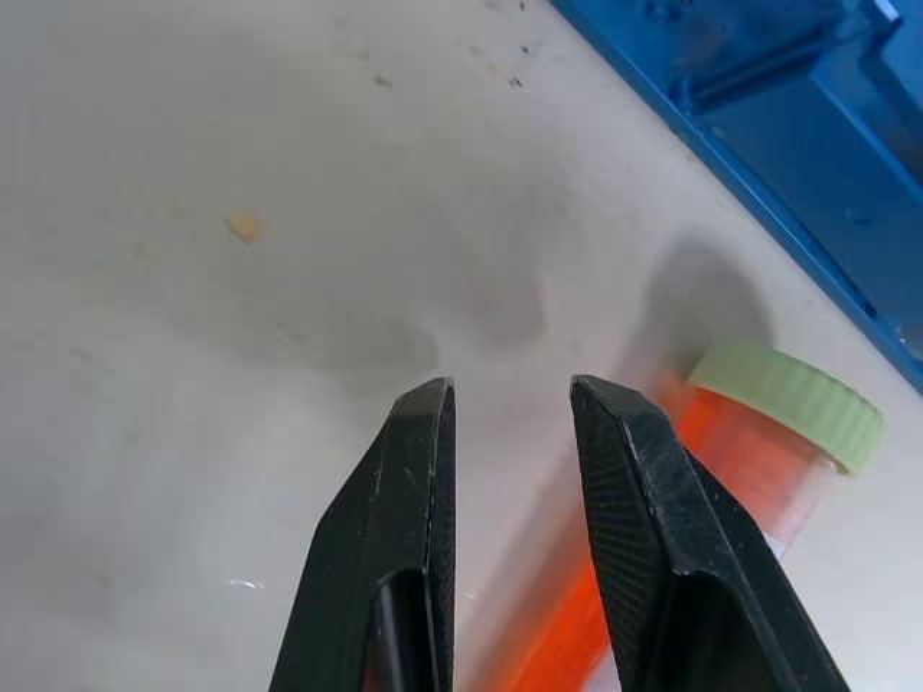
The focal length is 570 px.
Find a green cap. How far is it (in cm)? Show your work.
Pixel: (783, 388)
Endpoints: (778, 421), (809, 365)
Size in the image = sqrt((809 - 778)^2 + (421 - 365)^2) = 64 px
True size: about 1.2 cm
Depth = focal length * true size / size in the image = 570 * 1.2 / 64 = 10.7 cm
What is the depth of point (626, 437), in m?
0.074
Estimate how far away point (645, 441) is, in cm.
7.3
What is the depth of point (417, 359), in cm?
11.0
